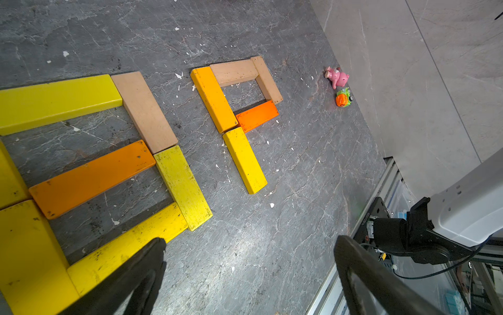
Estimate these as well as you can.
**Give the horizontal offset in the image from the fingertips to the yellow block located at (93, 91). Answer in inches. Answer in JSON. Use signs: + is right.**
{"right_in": -6}

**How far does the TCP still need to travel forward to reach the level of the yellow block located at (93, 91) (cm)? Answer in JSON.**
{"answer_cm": 12}

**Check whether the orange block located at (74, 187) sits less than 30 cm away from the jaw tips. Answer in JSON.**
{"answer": true}

